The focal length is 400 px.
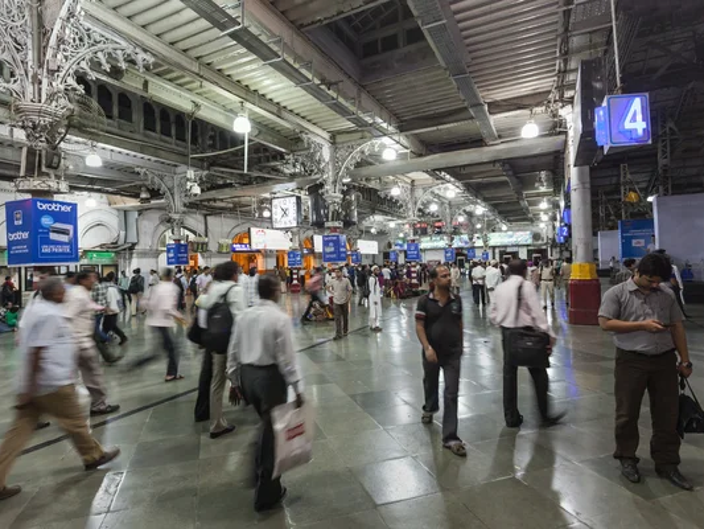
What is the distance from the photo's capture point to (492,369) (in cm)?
567

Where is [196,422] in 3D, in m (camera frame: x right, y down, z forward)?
(-1.57, 1.59, 3.95)

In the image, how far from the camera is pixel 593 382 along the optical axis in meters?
4.91

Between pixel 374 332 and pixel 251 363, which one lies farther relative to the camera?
pixel 374 332

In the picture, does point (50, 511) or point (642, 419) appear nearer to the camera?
point (50, 511)

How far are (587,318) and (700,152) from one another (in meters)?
10.1

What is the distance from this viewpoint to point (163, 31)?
6289mm

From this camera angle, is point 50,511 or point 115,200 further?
point 115,200

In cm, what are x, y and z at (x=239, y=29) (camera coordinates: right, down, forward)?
(-148, -308, 517)

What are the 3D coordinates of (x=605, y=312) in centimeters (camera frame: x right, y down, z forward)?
(176, 34, 284)

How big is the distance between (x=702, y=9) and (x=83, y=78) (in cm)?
1264

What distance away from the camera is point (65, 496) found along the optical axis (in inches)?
107

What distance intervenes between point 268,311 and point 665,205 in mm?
14424

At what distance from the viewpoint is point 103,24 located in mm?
5688

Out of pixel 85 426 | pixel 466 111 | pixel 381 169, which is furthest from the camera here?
pixel 381 169

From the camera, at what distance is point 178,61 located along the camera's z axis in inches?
266

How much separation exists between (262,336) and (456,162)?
1067cm

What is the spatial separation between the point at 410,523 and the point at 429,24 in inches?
227

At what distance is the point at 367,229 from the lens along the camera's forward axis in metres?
33.8

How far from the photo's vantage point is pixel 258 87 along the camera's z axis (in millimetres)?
8487

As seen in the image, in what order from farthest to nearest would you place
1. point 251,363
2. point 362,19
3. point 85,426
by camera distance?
point 362,19, point 85,426, point 251,363

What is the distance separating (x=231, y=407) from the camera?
437cm

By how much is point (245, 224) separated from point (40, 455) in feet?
71.2
